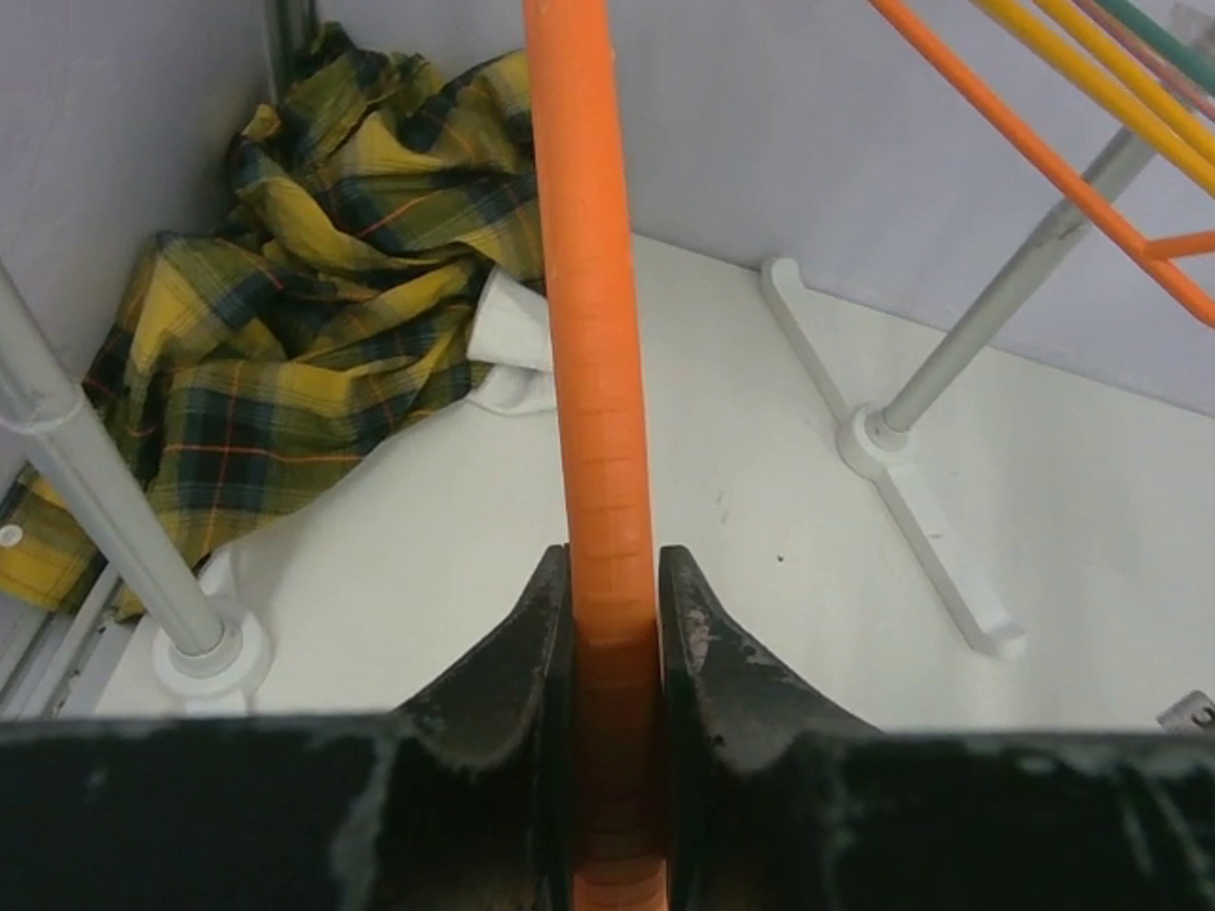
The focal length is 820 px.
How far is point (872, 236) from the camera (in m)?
0.69
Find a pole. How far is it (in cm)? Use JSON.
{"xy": [1050, 241], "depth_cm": 44.9}
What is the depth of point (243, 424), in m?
0.49
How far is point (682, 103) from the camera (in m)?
0.62
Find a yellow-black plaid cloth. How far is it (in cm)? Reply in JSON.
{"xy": [283, 350], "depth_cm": 53.5}
